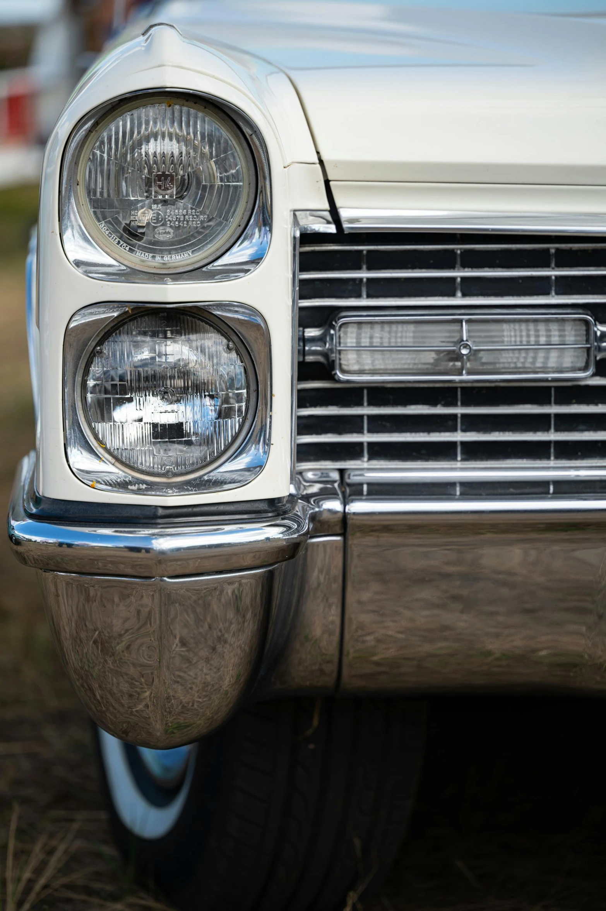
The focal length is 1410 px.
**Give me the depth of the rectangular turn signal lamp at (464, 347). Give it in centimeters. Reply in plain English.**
The camera sees the rectangular turn signal lamp at (464, 347) at a depth of 114.4 cm.

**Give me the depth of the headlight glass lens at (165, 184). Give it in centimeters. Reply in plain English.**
The camera sees the headlight glass lens at (165, 184) at a depth of 110.4 cm.

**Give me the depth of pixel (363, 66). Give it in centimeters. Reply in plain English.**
The camera sees pixel (363, 66) at a depth of 117.6 cm.

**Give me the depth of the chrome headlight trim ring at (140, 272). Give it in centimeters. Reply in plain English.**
The camera sees the chrome headlight trim ring at (140, 272) at a depth of 109.4 cm.

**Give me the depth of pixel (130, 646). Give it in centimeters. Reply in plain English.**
The camera sees pixel (130, 646) at a depth of 112.7 cm.

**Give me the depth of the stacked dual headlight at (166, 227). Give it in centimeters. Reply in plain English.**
The camera sees the stacked dual headlight at (166, 227) at a depth of 110.5 cm.

